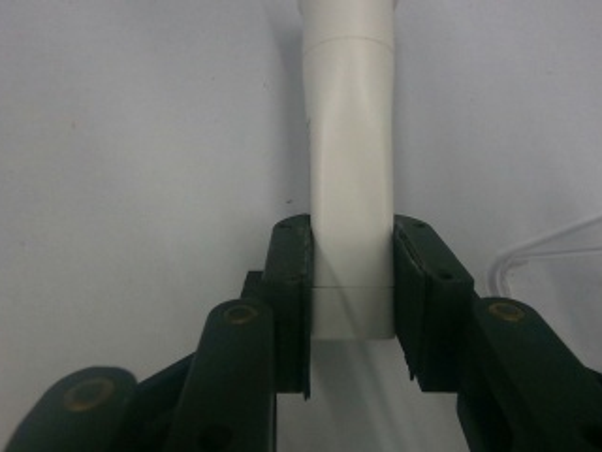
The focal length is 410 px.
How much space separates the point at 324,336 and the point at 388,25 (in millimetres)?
66

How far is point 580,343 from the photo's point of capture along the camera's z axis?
110mm

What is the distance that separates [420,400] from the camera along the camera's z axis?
0.106m

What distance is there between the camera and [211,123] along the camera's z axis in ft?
0.364

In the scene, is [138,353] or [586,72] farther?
[586,72]

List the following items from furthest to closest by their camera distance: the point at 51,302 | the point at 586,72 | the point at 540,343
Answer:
the point at 586,72, the point at 51,302, the point at 540,343

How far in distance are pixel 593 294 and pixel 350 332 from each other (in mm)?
77

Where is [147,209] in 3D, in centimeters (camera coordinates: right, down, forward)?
(-4.0, -0.4, 10.7)

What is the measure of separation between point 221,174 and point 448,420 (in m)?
0.089

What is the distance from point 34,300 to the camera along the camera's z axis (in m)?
0.102

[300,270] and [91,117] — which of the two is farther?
[91,117]

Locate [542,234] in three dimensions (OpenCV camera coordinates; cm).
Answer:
(6.9, 0.2, 11.4)

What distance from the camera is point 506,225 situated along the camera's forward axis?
11.4 cm

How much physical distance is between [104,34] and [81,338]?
0.262 ft

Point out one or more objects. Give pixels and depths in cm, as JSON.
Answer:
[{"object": "white tube", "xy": [348, 170], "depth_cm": 7.9}]

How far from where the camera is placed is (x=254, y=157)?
0.111 m

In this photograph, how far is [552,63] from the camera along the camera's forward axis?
0.399 feet

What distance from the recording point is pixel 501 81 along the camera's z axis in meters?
0.119
